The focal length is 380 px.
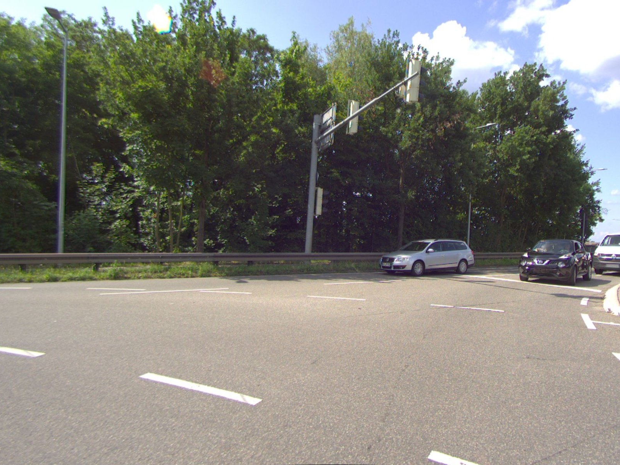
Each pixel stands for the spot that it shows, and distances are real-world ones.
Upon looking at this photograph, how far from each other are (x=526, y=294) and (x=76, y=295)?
10853mm

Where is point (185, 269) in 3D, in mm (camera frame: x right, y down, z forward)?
(-4390, 1268, 13772)

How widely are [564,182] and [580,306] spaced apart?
23.1m

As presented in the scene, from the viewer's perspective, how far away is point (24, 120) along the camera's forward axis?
911 inches

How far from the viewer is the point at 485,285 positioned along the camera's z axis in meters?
11.4

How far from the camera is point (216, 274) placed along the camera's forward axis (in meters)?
13.7

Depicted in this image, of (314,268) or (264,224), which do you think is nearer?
(314,268)

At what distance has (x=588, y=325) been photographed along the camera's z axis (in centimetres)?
619

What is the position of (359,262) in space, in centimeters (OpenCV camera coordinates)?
(224, 129, 1723)

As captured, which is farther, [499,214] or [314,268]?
[499,214]

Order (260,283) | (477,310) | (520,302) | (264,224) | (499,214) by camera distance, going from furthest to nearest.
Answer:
(499,214) → (264,224) → (260,283) → (520,302) → (477,310)

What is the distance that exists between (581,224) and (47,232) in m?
44.3

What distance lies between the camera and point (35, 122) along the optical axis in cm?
2292

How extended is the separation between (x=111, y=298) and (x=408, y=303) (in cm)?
628

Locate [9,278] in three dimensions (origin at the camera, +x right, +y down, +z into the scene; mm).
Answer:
(-8766, 1302, 11758)

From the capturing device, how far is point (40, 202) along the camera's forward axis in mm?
16130

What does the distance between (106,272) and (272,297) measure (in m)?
6.90

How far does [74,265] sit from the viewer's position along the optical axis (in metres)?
12.9

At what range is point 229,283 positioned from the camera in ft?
36.3

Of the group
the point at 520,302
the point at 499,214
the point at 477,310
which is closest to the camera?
the point at 477,310

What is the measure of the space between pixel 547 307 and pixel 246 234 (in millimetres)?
14386

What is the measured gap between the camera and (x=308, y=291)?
31.8 ft

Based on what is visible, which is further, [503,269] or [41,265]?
[503,269]
